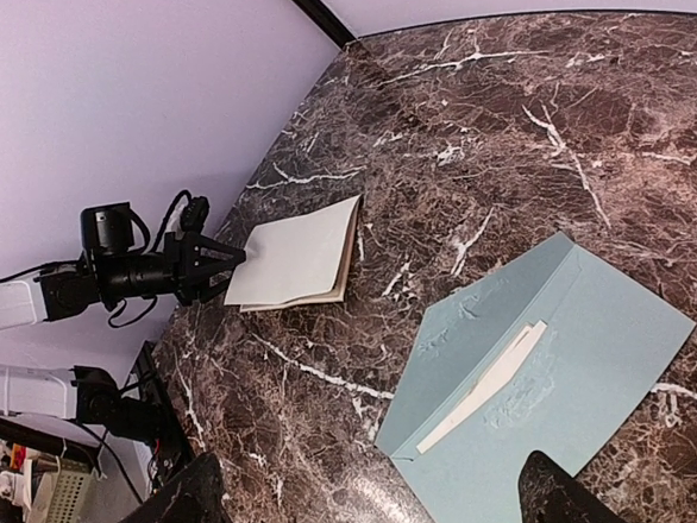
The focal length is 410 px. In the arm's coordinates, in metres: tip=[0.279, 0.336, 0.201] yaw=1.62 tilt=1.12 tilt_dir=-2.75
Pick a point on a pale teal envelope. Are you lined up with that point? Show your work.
Pale teal envelope: at (614, 335)
Spot straight below the gripper: (542, 479)
Offset right in the picture ~ 0.064 m
Offset up in the picture ~ 0.083 m
Picture right, in the arm's axes = (cos(yaw), sin(yaw)) = (cos(1.62), sin(1.62)) = (-0.049, 0.999)
Picture up, in the arm's axes = (-sin(yaw), cos(yaw)) = (-0.999, -0.049)
Move = offset right * picture right + offset up * picture up = 0.064 * (-0.049, 0.999) + 0.083 * (-0.999, -0.049) = (-0.086, 0.060) m
New position = tip + move = (0.279, 0.336) + (-0.086, 0.060) = (0.193, 0.396) m
Distance to move = sqrt((-0.086)**2 + 0.060**2) = 0.105 m
Lined up (within 0.02 m)? 0.105 >= 0.02, so no
